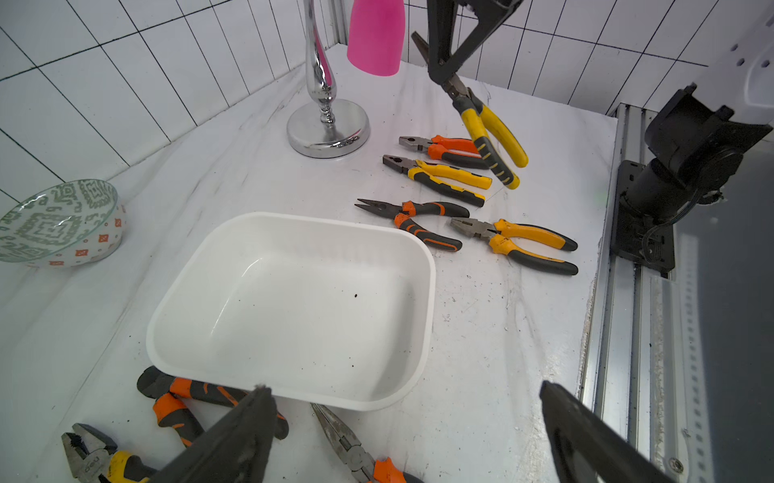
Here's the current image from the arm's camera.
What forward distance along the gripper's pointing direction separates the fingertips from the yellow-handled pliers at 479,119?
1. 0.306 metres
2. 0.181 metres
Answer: 2
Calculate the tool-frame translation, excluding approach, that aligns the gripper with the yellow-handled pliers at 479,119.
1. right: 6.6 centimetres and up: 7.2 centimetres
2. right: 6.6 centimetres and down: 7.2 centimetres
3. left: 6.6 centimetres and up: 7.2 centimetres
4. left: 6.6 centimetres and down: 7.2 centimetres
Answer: 1
